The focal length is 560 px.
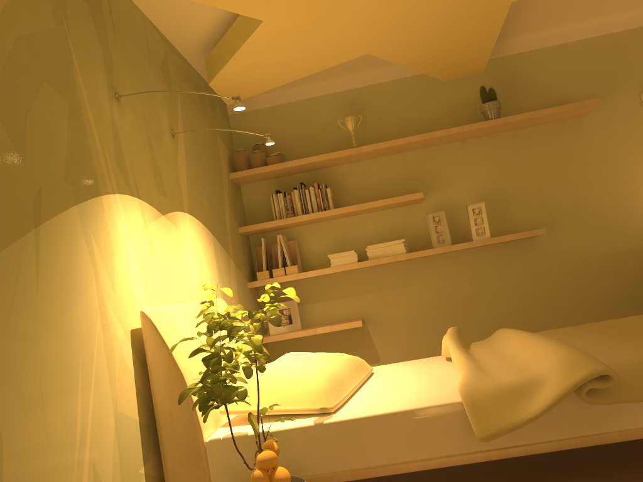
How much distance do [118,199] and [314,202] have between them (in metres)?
1.98

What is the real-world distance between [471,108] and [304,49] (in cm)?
163

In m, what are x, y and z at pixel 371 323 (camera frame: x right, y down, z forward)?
(0.37, 0.61, 4.14)

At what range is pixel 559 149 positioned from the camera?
4067mm

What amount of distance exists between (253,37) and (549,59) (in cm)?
242

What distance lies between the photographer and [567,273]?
4009 mm

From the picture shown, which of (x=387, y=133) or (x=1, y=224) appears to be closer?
(x=1, y=224)

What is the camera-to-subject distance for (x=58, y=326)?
1.63m

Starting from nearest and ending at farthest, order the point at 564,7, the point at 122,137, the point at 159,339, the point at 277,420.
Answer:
1. the point at 277,420
2. the point at 159,339
3. the point at 122,137
4. the point at 564,7

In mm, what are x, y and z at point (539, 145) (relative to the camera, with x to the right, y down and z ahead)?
(1596, -702, 4084)

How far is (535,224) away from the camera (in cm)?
405

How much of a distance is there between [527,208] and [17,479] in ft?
11.9

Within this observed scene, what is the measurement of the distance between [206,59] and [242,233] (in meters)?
1.28

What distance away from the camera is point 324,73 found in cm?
412

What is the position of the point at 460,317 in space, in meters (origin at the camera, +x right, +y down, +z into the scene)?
(1.02, 0.56, 4.07)

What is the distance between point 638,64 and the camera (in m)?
4.04

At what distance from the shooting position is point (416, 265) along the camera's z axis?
13.6ft

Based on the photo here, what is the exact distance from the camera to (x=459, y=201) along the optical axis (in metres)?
4.12

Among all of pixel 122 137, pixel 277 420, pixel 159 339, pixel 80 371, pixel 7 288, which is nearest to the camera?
pixel 7 288

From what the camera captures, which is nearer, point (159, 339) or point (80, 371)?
point (80, 371)

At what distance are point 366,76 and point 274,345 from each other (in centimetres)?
217

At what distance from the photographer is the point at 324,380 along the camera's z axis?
7.20 feet
